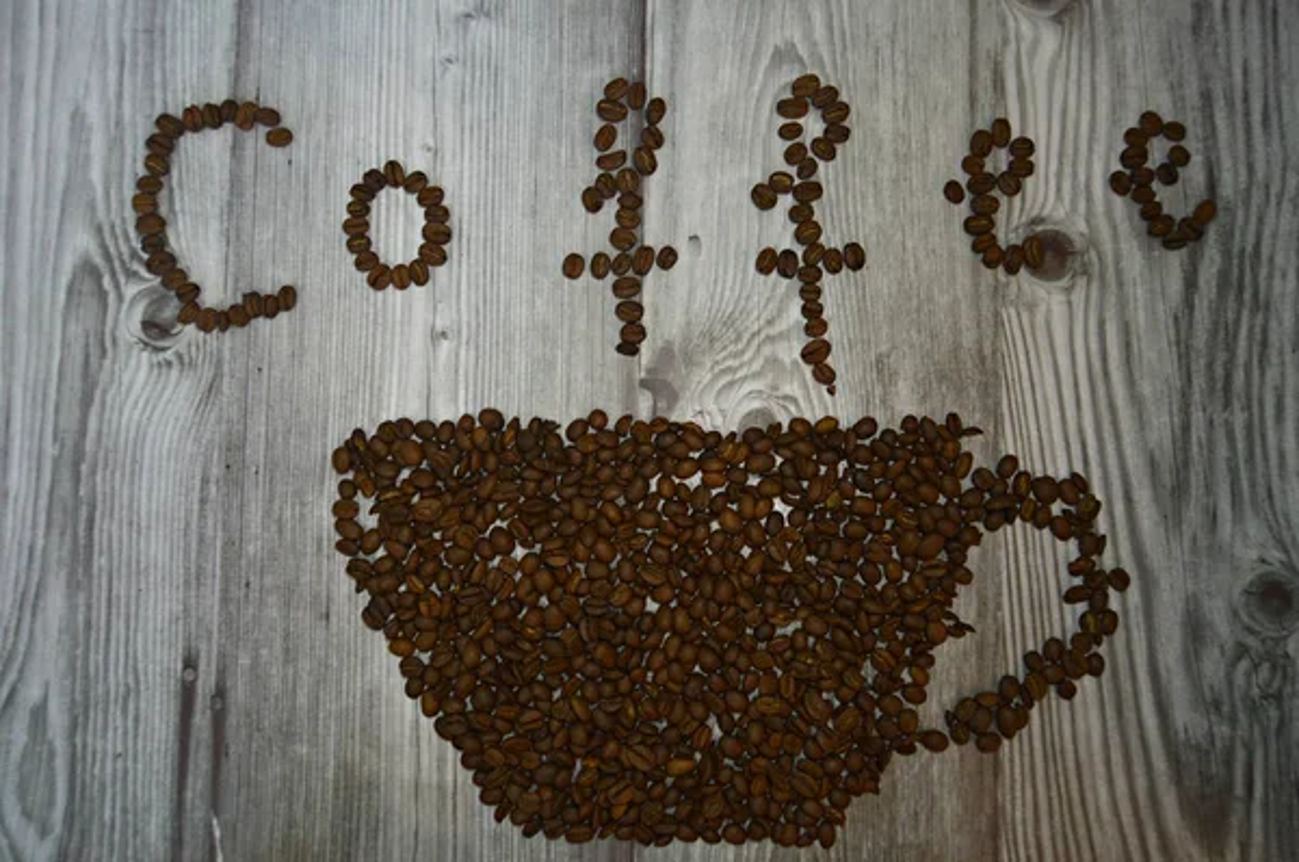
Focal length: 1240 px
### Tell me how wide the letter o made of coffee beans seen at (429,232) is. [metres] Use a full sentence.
In reality, the letter o made of coffee beans seen at (429,232) is 0.041 m wide.

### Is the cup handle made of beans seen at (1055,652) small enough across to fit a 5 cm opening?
nope

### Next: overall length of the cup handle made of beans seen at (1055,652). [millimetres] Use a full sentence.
At full length, the cup handle made of beans seen at (1055,652) measures close to 109 mm.

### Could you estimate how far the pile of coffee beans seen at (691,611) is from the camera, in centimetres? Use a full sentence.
From the viewpoint of this photo, the pile of coffee beans seen at (691,611) is 46.6 cm away.

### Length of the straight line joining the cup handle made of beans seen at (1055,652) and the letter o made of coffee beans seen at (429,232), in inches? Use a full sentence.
A straight line from the cup handle made of beans seen at (1055,652) to the letter o made of coffee beans seen at (429,232) would be 11.3 in long.

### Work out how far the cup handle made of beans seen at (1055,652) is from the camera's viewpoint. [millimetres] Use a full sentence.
The depth of the cup handle made of beans seen at (1055,652) is 472 mm.

